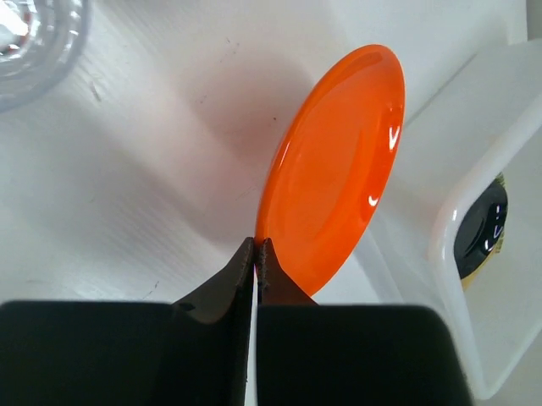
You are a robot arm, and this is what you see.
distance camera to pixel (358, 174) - 23.2 cm.
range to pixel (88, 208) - 21.7 cm.
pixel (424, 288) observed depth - 32.2 cm.
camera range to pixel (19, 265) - 20.6 cm.
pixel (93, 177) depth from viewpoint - 21.3 cm.
